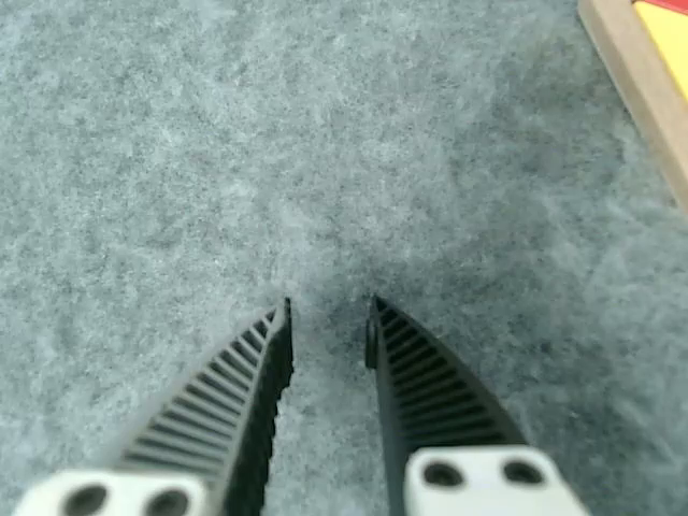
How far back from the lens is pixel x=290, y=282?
Along the camera's viewing axis, pixel x=290, y=282 is 14 centimetres out.

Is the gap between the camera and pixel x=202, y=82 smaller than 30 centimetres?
Yes.

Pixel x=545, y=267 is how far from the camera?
Pixel x=545, y=267 lies at roughly 14 centimetres from the camera.

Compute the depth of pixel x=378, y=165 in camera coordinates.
Along the camera's viewing axis, pixel x=378, y=165 is 14 centimetres out.

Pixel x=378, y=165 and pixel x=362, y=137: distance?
The 3D distance between pixel x=378, y=165 and pixel x=362, y=137 comes to 1 centimetre.

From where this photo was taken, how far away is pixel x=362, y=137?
The depth of pixel x=362, y=137 is 15 centimetres.

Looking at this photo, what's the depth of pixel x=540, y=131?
The z-distance from the camera to pixel x=540, y=131 is 14 centimetres.

